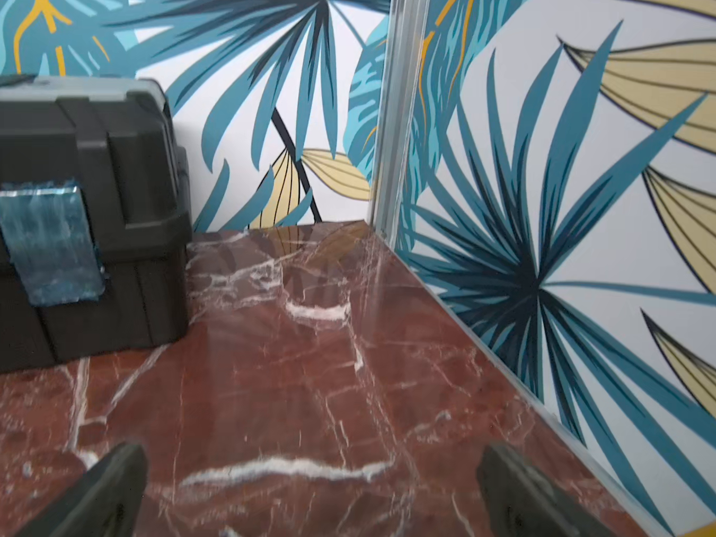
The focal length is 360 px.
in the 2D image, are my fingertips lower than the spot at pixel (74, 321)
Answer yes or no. Yes.
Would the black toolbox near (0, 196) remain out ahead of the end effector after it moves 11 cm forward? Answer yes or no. yes
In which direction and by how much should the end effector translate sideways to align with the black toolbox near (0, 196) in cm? About 18.6 cm left, I think.
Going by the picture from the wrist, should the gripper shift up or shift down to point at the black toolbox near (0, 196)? Up, in its own frame.
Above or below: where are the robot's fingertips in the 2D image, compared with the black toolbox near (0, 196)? In the 2D image, the robot's fingertips are below the black toolbox near (0, 196).
